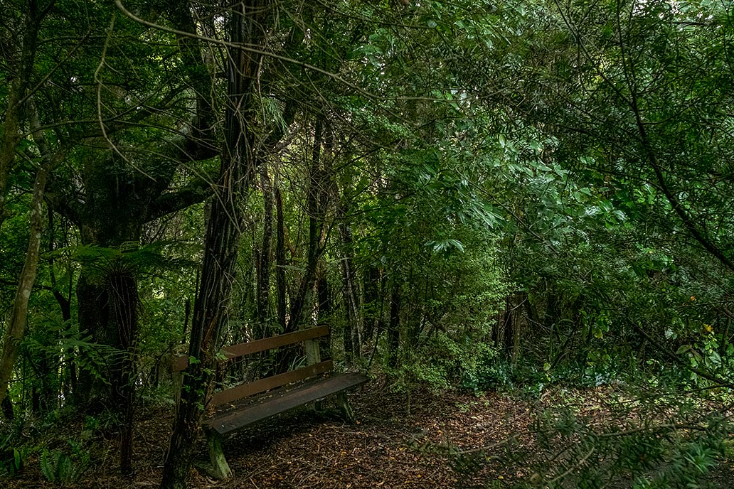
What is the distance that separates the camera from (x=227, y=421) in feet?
13.2

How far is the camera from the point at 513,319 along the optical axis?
735cm

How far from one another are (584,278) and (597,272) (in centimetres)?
10

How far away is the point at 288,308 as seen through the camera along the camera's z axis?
8493 mm

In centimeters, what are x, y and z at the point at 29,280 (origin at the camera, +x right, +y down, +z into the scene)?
(-250, 27, 339)

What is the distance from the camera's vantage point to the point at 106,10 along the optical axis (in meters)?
3.84

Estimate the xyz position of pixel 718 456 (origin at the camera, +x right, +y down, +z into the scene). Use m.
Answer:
(1.13, 0.68, 1.50)

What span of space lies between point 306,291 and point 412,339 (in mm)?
1616

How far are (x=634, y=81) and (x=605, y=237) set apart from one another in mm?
991

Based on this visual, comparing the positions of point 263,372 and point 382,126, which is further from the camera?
point 263,372

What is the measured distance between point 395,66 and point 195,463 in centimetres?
387

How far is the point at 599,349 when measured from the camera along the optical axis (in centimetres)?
275

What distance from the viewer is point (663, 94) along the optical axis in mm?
2011

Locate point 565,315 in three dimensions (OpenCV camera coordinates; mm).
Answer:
(3317, 1211, 7869)

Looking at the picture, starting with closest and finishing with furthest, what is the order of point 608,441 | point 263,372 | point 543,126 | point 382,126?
point 608,441
point 543,126
point 382,126
point 263,372

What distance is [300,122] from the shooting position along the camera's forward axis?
5.44m

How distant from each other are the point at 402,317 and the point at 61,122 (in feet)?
13.5

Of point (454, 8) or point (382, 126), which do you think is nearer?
point (454, 8)

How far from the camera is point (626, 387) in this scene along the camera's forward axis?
179cm

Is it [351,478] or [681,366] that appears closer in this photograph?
[681,366]

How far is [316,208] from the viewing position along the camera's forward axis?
629 centimetres

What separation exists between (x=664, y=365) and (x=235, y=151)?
2.64 meters

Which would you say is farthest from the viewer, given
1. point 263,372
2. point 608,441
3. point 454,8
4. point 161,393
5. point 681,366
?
point 263,372
